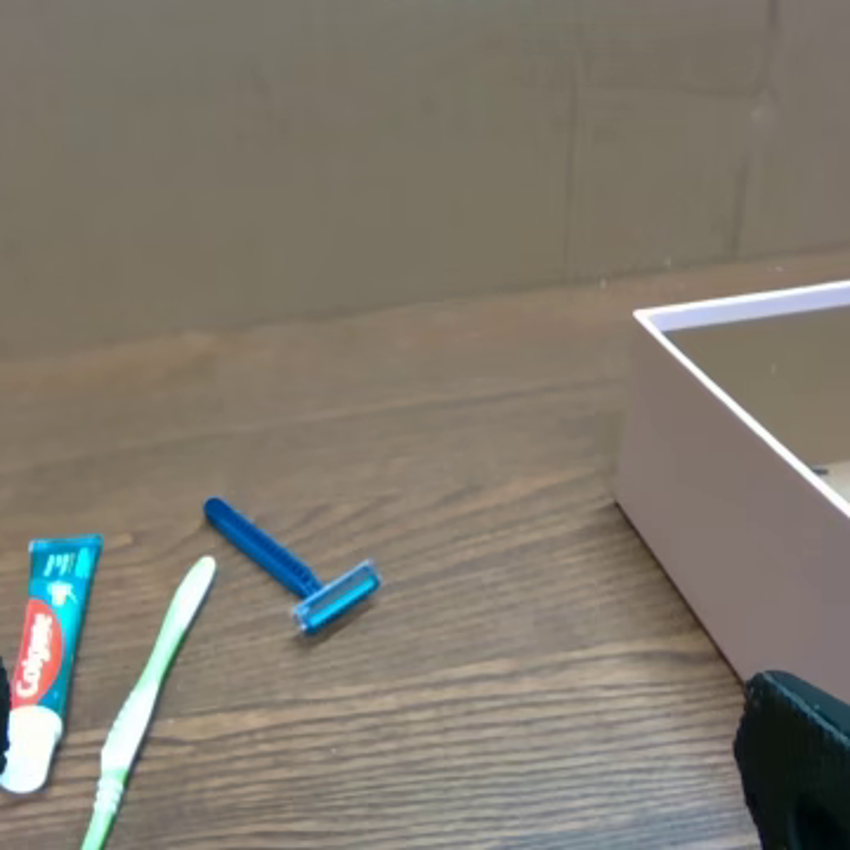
Prompt: Moving a pointer rightward across the image, is the toothpaste tube at (x=67, y=556) reached after the blue razor at (x=329, y=603)?
Response: no

Prompt: Would you disagree or agree that, from the camera's view, the toothpaste tube at (x=67, y=556) is not on the gripper's left?
Response: disagree

Prompt: When the gripper slides sideways to push the green toothbrush at (x=119, y=754), which side of the gripper trails, right or left, from the camera's view?
Response: right

Prompt: A puck slides from the green toothbrush at (x=119, y=754) horizontally toward the left border of the image. Will it go over the image's central vertical line?
Response: no

